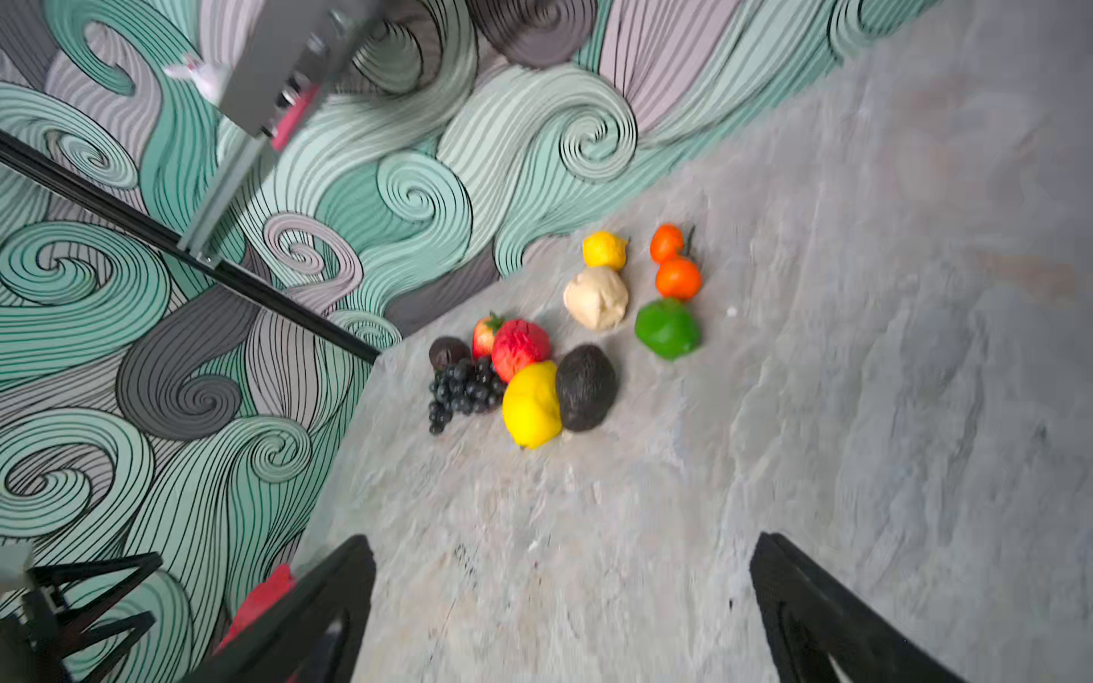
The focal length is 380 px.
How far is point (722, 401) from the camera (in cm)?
31.2
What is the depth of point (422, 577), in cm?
43.6
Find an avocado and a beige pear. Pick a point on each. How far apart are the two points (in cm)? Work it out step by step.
Avocado: at (586, 382), depth ≈ 35.4 cm
Beige pear: at (598, 297), depth ≈ 40.2 cm
Gap in the image plane ≈ 7.9 cm
Depth gap = 40.2 - 35.4 = 4.8 cm
Straight-line distance = √(gap in the image plane² + depth gap²) = √(7.9² + 4.8²) = 9.2 cm
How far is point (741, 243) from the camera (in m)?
0.379
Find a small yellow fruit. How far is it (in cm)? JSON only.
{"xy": [529, 406], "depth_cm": 38.1}
